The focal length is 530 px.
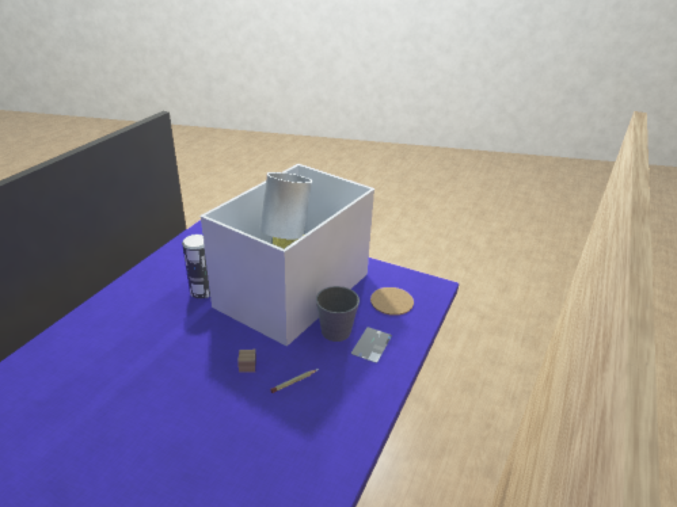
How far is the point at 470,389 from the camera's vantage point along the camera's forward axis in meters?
1.872

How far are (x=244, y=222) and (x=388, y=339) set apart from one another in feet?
1.247

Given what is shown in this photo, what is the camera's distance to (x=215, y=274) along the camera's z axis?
3.469 ft

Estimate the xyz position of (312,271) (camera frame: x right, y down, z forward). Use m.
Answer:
(-0.050, 0.035, 1.016)

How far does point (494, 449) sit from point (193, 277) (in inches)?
44.42

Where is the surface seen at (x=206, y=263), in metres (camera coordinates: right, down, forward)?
(-0.261, 0.021, 1.056)

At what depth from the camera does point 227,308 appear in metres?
1.088

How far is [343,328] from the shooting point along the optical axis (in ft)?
3.356

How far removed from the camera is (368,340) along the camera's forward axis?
1050 millimetres

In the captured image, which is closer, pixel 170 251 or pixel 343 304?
pixel 343 304

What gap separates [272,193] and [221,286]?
0.702ft

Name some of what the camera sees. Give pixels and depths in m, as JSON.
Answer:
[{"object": "mug", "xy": [285, 205], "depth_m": 1.022}, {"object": "card", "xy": [372, 345], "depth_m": 1.040}, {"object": "cup", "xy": [337, 321], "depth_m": 1.005}, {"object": "can", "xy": [196, 266], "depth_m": 1.088}]

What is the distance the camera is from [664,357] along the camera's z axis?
2.050m

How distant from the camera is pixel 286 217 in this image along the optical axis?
103.0 cm

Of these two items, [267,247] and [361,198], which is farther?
[361,198]

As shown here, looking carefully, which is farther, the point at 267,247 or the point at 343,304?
the point at 343,304

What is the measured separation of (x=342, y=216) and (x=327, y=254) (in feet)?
0.261

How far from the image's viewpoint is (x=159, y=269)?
4.021 ft
